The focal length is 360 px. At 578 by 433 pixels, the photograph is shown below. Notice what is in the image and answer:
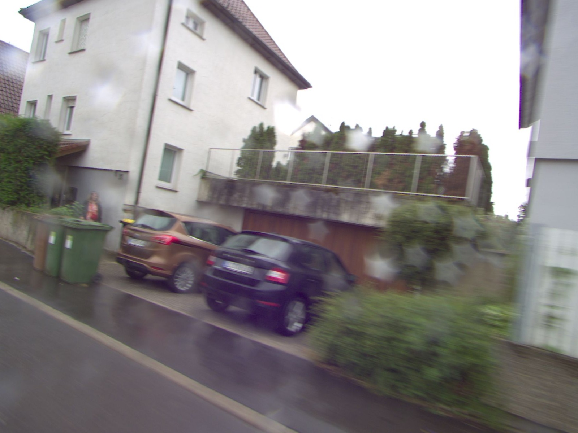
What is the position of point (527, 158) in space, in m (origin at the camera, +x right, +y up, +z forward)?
(3.49, 0.81, 5.27)

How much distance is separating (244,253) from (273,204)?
5.37 m

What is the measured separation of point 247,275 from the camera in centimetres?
515

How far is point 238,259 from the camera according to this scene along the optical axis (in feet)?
17.2

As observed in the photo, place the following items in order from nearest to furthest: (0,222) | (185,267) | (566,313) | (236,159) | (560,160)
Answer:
(566,313)
(560,160)
(185,267)
(0,222)
(236,159)

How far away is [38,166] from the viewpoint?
904cm

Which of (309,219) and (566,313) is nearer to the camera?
(566,313)

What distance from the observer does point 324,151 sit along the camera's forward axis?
11.0 meters

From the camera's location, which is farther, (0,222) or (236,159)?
(236,159)

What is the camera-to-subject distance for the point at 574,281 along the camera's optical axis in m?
2.98

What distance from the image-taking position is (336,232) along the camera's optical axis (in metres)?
10.1

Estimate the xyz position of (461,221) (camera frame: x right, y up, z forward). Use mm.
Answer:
(2559, -76, 5310)

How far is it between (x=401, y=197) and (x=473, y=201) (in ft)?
5.36

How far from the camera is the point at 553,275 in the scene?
304 cm

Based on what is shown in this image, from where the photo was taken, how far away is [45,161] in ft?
29.8

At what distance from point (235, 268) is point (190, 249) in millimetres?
2291

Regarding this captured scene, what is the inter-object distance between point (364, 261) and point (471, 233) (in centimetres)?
450

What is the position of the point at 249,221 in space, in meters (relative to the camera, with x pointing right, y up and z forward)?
(-1.33, -0.15, 11.91)

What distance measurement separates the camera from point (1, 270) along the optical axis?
28.7 ft

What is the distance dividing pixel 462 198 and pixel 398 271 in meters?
3.18

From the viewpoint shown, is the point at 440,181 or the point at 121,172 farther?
the point at 121,172

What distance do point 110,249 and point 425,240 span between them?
8.72 m

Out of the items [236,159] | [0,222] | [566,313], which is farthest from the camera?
[236,159]
